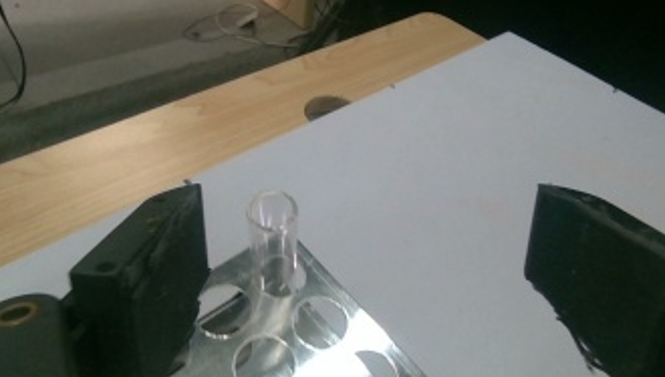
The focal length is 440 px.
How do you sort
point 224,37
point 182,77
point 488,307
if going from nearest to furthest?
1. point 488,307
2. point 182,77
3. point 224,37

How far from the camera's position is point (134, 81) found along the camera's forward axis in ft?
4.71

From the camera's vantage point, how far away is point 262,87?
0.39 metres

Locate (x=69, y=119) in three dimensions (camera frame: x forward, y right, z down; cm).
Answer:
(127.3, -78.0, -20.3)

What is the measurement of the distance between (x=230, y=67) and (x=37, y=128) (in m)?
0.64

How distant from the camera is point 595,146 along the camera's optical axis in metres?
0.37

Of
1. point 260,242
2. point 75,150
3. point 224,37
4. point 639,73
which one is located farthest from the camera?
point 224,37

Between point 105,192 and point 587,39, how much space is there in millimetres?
1055

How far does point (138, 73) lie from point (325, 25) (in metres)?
0.66

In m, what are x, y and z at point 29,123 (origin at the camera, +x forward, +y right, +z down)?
(1.242, -0.882, -0.188)

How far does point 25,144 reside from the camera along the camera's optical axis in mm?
1188

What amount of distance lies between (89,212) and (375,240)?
183 mm

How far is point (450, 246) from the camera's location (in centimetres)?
27.2

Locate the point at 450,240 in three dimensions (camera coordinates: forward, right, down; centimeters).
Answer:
(27.5, 7.4, 3.3)

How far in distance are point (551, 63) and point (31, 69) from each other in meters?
1.58

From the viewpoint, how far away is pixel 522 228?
29.1 cm

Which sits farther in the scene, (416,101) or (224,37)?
(224,37)

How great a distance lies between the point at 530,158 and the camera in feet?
1.12

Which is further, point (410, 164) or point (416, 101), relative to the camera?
point (416, 101)

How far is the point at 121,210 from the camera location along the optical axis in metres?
0.25

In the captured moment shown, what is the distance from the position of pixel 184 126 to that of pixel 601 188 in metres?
0.32

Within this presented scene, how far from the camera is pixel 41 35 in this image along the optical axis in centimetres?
155.9

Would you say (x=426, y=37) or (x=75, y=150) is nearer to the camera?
(x=75, y=150)
